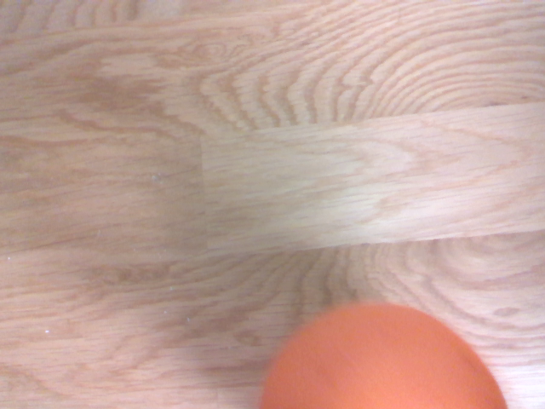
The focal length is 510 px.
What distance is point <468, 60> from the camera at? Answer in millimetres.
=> 210mm
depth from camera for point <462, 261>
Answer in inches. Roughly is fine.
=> 8in
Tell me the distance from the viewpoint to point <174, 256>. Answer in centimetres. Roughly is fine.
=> 21cm
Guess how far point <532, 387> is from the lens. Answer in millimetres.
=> 202mm
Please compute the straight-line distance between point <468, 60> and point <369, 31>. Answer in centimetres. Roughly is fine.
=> 4cm
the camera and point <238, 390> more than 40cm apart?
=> no
